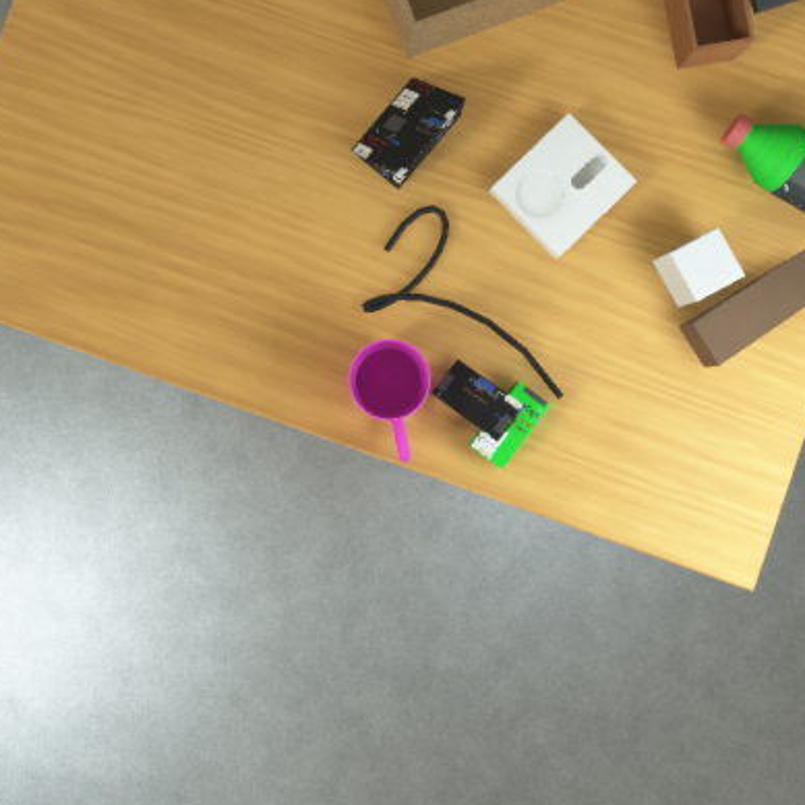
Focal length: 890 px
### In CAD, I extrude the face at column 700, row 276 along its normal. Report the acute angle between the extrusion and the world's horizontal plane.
89 degrees

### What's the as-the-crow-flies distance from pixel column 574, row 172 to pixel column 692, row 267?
14.1 cm

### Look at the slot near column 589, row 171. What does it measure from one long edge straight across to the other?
1.5 cm

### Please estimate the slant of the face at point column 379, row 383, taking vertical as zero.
90 degrees

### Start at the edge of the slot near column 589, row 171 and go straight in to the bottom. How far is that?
1.3 cm

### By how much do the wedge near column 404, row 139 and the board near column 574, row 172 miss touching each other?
6.8 cm

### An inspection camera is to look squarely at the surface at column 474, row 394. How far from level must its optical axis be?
68 degrees

